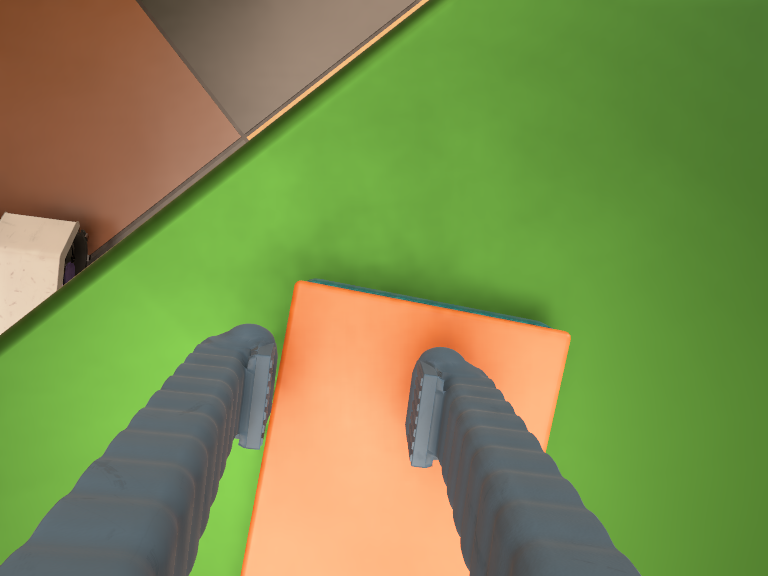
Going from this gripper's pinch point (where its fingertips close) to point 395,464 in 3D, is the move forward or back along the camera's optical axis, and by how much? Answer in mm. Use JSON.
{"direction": "forward", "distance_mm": 41}

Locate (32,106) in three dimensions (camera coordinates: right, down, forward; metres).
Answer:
(-0.543, -0.280, 1.048)

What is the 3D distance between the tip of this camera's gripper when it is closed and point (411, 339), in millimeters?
52

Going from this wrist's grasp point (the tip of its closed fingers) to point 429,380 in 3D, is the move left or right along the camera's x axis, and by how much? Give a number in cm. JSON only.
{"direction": "right", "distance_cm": 3.6}

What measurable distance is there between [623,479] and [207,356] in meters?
0.254

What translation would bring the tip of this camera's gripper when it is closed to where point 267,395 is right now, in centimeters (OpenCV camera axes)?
(-2.8, -0.3, -2.8)

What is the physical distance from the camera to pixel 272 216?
0.366m

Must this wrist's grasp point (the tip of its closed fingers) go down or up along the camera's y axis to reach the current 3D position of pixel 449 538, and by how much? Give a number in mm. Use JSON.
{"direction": "down", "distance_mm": 81}

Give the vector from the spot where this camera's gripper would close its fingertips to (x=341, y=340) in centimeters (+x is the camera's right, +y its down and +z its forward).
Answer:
(-0.2, -2.0, 3.5)

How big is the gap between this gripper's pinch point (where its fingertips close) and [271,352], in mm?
44

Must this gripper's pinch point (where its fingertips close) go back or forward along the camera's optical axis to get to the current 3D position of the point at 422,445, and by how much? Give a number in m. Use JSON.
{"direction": "back", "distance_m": 0.030}

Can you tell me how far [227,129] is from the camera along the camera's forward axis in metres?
1.060

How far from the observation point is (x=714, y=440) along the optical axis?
1.261 ft

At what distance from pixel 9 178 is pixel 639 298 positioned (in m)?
1.010

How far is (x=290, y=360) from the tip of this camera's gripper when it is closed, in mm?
46

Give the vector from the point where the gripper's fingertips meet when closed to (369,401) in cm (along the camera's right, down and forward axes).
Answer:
(1.1, 1.0, 3.8)

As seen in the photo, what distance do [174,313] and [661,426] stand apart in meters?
0.278

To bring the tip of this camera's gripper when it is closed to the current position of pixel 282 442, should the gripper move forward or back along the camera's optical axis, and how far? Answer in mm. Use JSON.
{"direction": "forward", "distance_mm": 38}

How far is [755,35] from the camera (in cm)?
36.5

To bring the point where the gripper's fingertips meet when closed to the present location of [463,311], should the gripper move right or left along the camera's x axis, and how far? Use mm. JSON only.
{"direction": "right", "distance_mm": 59}
